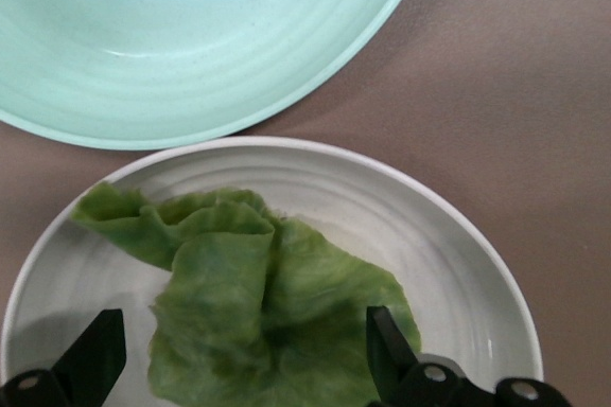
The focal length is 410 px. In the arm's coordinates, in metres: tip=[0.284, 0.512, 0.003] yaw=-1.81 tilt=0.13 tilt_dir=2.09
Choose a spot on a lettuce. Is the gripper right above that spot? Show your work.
Lettuce: at (250, 299)
Where the gripper would land: (247, 313)
Offset right in the image ≈ 0.005 m
Offset up in the image ≈ 0.017 m
Image right, in the arm's axes = (cos(yaw), sin(yaw)) = (cos(-1.81), sin(-1.81)) = (-0.237, -0.972)
Image up, in the arm's axes = (-sin(yaw), cos(yaw)) = (0.972, -0.237)
Move = offset right × image right + offset up × image up = 0.005 × (-0.237, -0.972) + 0.017 × (0.972, -0.237) = (0.015, -0.009) m
New position = tip + move = (0.284, 0.512) + (0.015, -0.009) = (0.299, 0.503) m
Distance to move = √(0.015² + (-0.009)²) = 0.017 m
Lined up (within 0.02 m)? 0.017 < 0.02, so yes
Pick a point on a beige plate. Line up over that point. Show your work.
Beige plate: at (463, 258)
Where the gripper would land: (247, 313)
Offset right in the image ≈ 0.077 m
Offset up in the image ≈ 0.030 m
Image right, in the arm's axes = (cos(yaw), sin(yaw)) = (cos(-1.81), sin(-1.81)) = (-0.237, -0.972)
Image up, in the arm's axes = (-sin(yaw), cos(yaw)) = (0.972, -0.237)
Move = offset right × image right + offset up × image up = 0.077 × (-0.237, -0.972) + 0.030 × (0.972, -0.237) = (0.011, -0.082) m
New position = tip + move = (0.284, 0.512) + (0.011, -0.082) = (0.295, 0.430) m
Distance to move = √(0.011² + (-0.082)²) = 0.083 m
Lined up before the move (within 0.02 m)? 0.083 ≥ 0.02, so no
